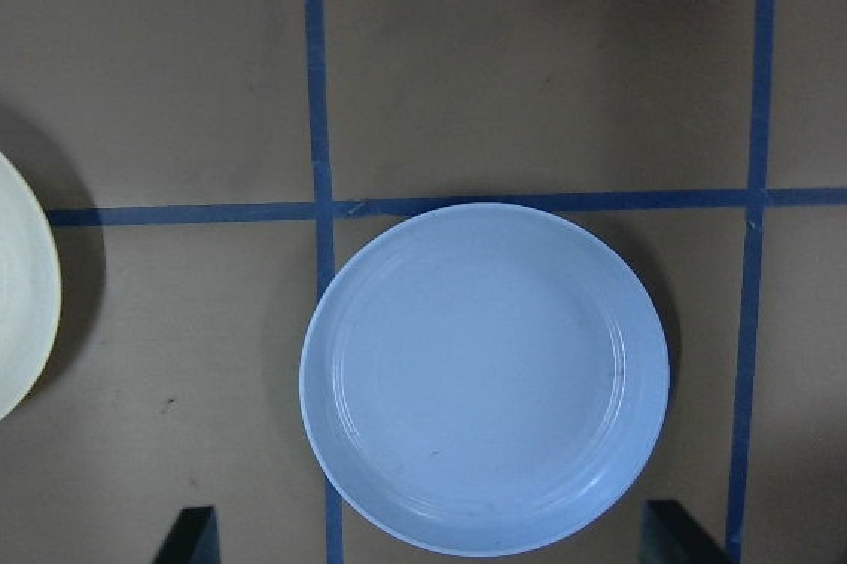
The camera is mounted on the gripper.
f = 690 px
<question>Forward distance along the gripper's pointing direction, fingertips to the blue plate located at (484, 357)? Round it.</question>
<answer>About 24 centimeters</answer>
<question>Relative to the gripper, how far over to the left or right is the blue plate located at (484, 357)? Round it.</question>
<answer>Right: 5 centimeters</answer>
